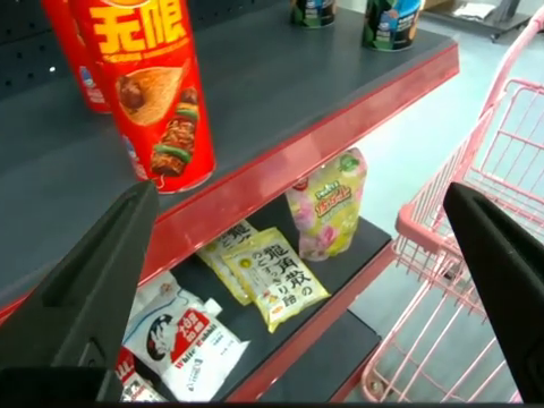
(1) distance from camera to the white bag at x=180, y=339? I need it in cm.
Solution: 60.4cm.
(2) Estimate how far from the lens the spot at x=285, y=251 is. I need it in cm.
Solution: 75.0cm.
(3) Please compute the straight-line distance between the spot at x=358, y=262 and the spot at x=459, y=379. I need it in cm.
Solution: Roughly 59.1cm in a straight line.
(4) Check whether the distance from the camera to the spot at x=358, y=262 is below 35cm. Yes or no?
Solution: no
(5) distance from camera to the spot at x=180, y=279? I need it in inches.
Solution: About 28.8in from the camera.
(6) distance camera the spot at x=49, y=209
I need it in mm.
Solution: It's about 292mm away.
